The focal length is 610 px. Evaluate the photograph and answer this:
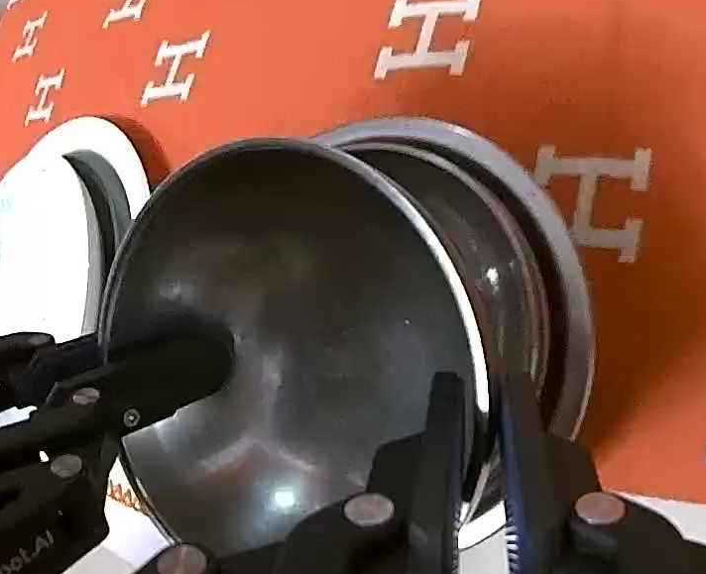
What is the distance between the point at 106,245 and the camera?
318 mm

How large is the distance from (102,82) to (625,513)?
0.428 meters

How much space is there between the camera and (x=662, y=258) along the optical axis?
7.81 inches

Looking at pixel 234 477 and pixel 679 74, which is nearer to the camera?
pixel 234 477

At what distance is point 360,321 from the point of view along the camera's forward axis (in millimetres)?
152

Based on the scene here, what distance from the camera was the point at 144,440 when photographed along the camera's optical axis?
160mm

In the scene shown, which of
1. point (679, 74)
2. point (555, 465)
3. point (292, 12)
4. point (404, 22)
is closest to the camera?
point (555, 465)

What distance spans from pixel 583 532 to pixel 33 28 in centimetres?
60.9

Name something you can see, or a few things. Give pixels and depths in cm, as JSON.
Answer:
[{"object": "white plate", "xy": [29, 224], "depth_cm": 38.6}]

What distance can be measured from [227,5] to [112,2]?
146mm

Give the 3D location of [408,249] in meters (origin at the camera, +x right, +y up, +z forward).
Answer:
(0.013, 0.009, 0.139)

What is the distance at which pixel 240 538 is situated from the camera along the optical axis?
14.9 centimetres

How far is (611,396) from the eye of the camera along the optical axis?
202mm

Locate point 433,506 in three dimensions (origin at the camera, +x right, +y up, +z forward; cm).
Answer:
(1.1, -3.2, 8.4)

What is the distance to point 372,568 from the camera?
0.075 m

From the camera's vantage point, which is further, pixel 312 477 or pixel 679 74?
pixel 679 74

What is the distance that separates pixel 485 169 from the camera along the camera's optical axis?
18.6 centimetres

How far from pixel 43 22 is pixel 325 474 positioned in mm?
524
